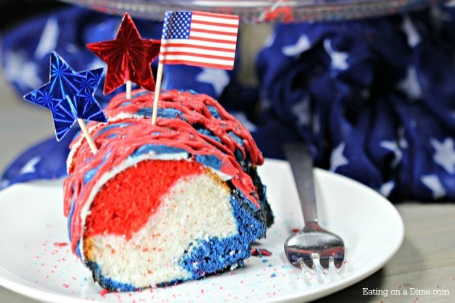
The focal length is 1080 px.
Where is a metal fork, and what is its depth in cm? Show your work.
Pixel: (311, 230)
Endpoints: (294, 142), (324, 268)
Apparent size = sqrt((324 - 294)^2 + (268 - 142)^2) = 130 px
True size ≈ 6.1 cm
Distance from the camera = focal length * true size / apparent size = 1080 * 6.1 / 130 = 50.7 cm
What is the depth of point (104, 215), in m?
0.47
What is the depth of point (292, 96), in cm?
65.1
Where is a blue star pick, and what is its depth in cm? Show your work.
Pixel: (69, 95)
Endpoints: (51, 53), (85, 119)
Apparent size = sqrt((85 - 51)^2 + (119 - 53)^2) = 74 px
True size ≈ 3.3 cm
Distance from the camera = focal length * true size / apparent size = 1080 * 3.3 / 74 = 48.2 cm
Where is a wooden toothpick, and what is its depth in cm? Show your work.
Pixel: (156, 93)
Endpoints: (153, 124), (160, 62)
Apparent size = sqrt((160 - 153)^2 + (124 - 62)^2) = 62 px
True size ≈ 2.8 cm
Distance from the camera = focal length * true size / apparent size = 1080 * 2.8 / 62 = 48.8 cm
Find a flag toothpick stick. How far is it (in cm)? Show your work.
Pixel: (195, 43)
Endpoints: (156, 73), (237, 16)
Apparent size = sqrt((237 - 156)^2 + (73 - 16)^2) = 99 px
True size ≈ 4.4 cm
Distance from the camera = focal length * true size / apparent size = 1080 * 4.4 / 99 = 48.0 cm
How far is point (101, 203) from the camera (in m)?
0.47
